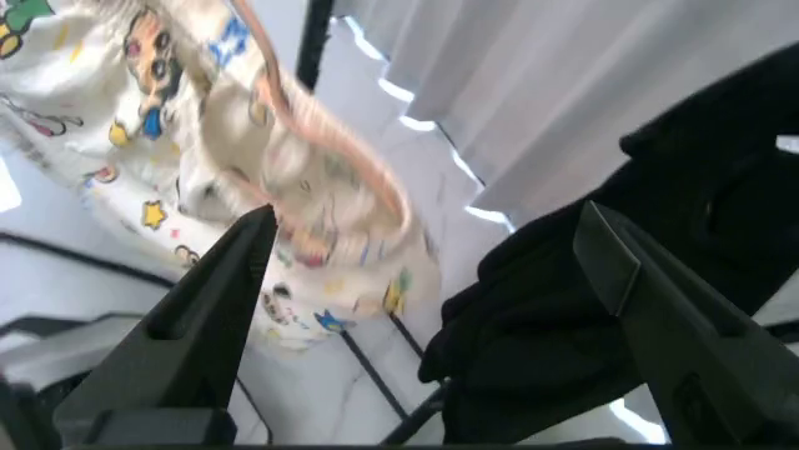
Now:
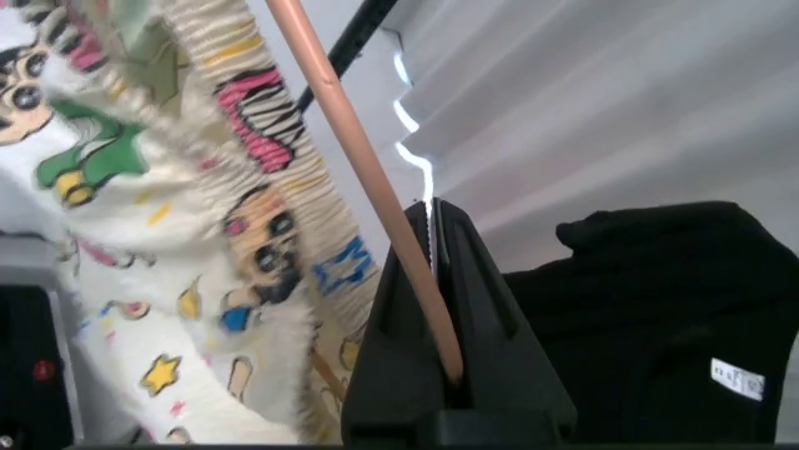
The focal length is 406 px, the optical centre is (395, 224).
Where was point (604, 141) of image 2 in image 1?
[597, 27]
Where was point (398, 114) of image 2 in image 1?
[387, 89]
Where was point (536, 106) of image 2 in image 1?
[516, 24]
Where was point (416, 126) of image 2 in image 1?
[411, 95]
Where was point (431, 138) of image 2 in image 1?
[429, 98]
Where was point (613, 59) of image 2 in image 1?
out of view
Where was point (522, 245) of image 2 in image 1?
[554, 163]
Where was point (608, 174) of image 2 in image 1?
[613, 57]
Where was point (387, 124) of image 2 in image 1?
[381, 103]
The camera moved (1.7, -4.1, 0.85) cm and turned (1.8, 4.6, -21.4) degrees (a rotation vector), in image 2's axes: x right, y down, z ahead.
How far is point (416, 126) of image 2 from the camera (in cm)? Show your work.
Match in image 1: (411, 95)
Lens distortion: small
Without the rotation = (411, 95) rotated by (-1.8, -4.6, 21.4) degrees = (422, 118)
Disparity in y = 118 - 126 = -8 px, too small to triangulate
Estimated depth ≈ 152.0 cm
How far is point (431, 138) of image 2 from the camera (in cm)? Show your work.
Match in image 1: (429, 98)
Lens distortion: small
Without the rotation = (429, 98) rotated by (-1.8, -4.6, 21.4) degrees = (437, 127)
Disparity in y = 127 - 138 = -11 px
Pixels from centre = 127 - 224 = -97 px
Depth = (focal length × move down - pixels from centre × move ahead) / disparity = (406 × (-4.1) - (-97) × 0.85) / (-11) = (-1664.6 - (-82.45)) / (-11) = -1582.15 / (-11) = 143.8 cm
